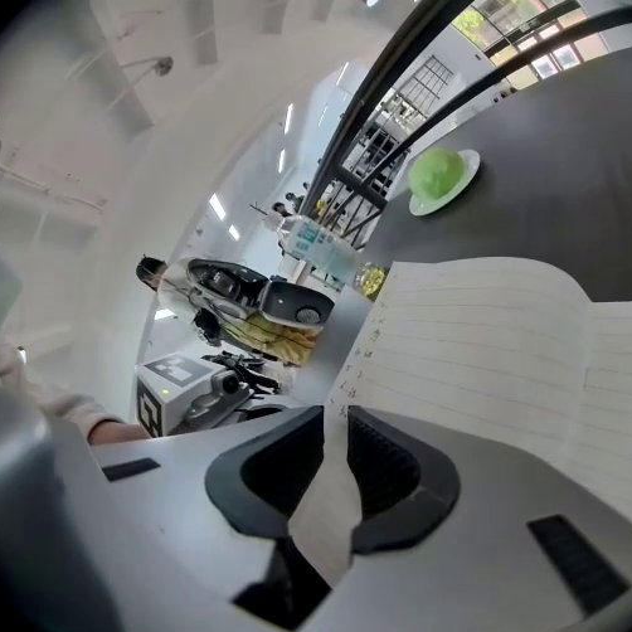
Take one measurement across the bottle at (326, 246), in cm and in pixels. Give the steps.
True span ≈ 5.9 cm
Endpoints: (315, 266), (334, 233)
Apparent span = √((334 − 315)² + (266 − 233)²) = 38 px
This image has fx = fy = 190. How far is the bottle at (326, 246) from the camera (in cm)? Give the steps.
Distance from the camera = focal length × true span ÷ apparent span = 190 × 5.9 ÷ 38 = 29.5 cm
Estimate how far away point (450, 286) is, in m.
0.187
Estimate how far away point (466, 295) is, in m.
0.165
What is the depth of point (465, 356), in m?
0.143
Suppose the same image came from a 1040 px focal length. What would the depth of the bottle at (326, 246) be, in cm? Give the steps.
Distance from the camera = focal length × true span ÷ apparent span = 1040 × 5.9 ÷ 38 = 161.5 cm
